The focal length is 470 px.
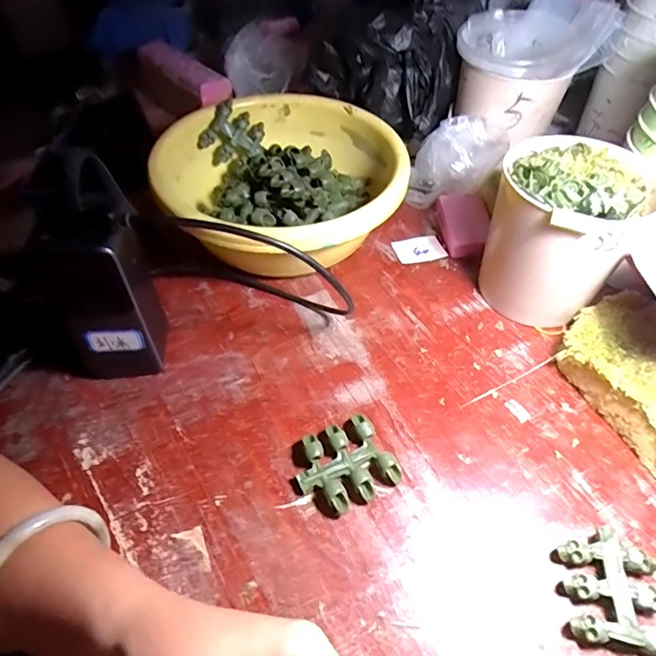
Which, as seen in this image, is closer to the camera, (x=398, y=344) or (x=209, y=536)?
(x=209, y=536)

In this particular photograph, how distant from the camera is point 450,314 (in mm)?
421

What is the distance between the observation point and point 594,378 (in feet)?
1.147

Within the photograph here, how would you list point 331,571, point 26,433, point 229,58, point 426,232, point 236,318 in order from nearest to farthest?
point 331,571 → point 26,433 → point 236,318 → point 426,232 → point 229,58

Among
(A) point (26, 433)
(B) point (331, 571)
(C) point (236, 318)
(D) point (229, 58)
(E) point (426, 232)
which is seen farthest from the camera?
(D) point (229, 58)

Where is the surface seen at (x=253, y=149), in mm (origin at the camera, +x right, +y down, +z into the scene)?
(-77, -183, 484)

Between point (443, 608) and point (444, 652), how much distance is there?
22 millimetres

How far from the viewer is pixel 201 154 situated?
1.561ft

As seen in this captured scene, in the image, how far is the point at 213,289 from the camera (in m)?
0.433

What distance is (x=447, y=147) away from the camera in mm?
473

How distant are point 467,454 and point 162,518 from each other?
0.211 metres

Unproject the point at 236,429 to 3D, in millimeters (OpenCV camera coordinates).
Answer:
(-67, 74, 344)

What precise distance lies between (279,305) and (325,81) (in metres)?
0.314

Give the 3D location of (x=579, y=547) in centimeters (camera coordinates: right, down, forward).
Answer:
(15.2, 13.2, 28.5)

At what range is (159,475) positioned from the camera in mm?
321

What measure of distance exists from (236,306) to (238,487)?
16.4 centimetres

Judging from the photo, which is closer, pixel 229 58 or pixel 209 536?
pixel 209 536

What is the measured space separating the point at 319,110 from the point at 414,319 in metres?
0.245

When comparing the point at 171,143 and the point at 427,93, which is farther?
the point at 427,93

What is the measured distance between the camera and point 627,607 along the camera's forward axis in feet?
0.865

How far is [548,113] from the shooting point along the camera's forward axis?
0.487 metres

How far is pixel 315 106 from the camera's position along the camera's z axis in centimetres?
48.8

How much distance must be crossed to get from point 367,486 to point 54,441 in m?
0.222
